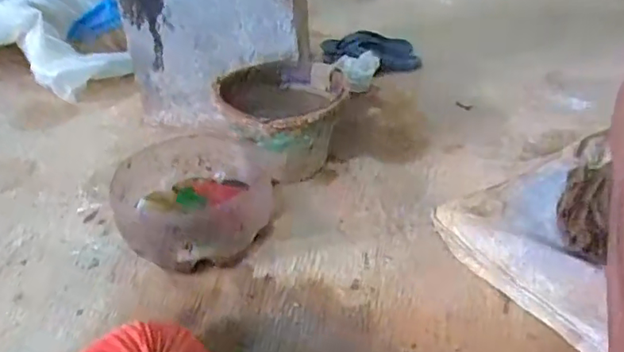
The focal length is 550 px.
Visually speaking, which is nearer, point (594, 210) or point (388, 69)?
point (594, 210)

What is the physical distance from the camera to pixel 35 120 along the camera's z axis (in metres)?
1.414

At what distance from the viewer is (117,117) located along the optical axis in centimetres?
116.4

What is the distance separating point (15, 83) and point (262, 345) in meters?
1.120

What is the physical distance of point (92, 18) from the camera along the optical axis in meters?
1.456

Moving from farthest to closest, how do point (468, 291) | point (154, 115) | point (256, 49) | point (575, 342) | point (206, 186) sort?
point (154, 115)
point (256, 49)
point (206, 186)
point (468, 291)
point (575, 342)

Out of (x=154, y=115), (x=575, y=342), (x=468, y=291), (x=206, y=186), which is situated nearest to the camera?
(x=575, y=342)

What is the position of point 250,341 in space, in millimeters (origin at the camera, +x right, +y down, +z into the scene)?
(-84, 226, 747)

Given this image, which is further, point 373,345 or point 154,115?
point 154,115

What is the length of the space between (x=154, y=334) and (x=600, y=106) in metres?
1.078

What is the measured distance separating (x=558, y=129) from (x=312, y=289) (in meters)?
0.712

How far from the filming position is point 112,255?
0.871 meters

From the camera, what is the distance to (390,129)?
1091 millimetres

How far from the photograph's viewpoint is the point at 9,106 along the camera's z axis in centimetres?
142.9

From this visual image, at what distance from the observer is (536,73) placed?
1.319m

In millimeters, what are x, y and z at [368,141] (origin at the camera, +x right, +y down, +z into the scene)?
(115, -71, 1111)

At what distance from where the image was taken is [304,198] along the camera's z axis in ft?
3.133

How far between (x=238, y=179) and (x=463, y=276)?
0.429 m

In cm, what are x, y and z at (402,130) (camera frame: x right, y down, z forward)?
(17.9, -9.0, 108.9)

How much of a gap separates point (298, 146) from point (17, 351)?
54.0 cm

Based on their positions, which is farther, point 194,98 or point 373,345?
point 194,98

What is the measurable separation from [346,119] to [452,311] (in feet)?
1.572

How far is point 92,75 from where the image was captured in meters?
1.317
